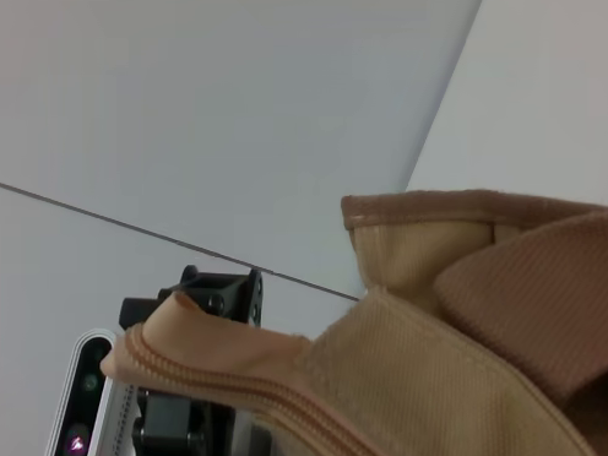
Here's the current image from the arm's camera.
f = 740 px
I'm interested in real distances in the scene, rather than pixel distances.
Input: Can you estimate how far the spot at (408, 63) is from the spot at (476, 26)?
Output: 7.5 cm.
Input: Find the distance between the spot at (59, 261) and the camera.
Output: 70.7 cm.
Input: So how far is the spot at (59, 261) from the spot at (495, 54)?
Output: 45.7 cm.
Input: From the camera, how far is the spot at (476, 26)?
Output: 76.5 cm.
